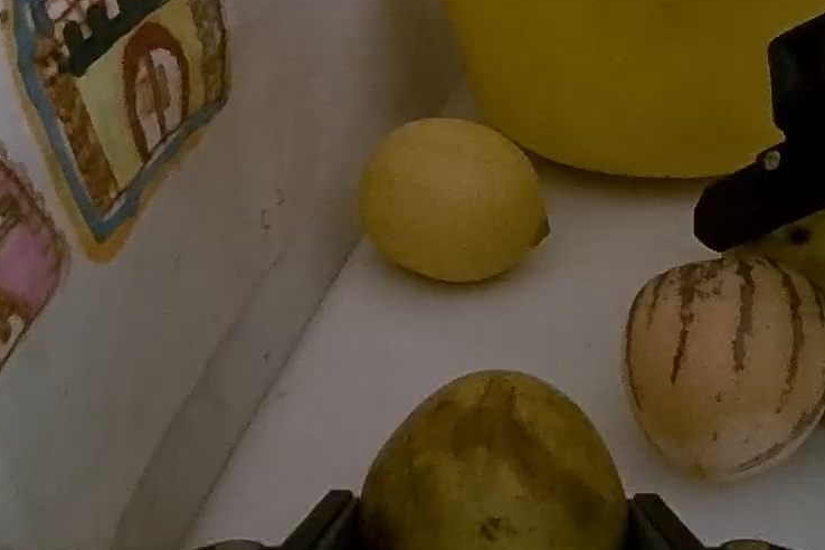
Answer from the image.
Suppose a lens blur is added that grows stronger with distance from the camera. Which of the lemon or the yellow-green mango would be less blurred?
The yellow-green mango
Is the right half of the image free of the striped cream melon?
No
If the striped cream melon stays put and the lemon is nudged so they touch, which way is the lemon nudged, right or left, as the camera sees it?
Right
If the camera fired its flash, would the lemon catch more of that light than the yellow-green mango?
No
If the left half of the photo were blacked out, could you still see the part of the yellow bowl at (631, 63)?
Yes
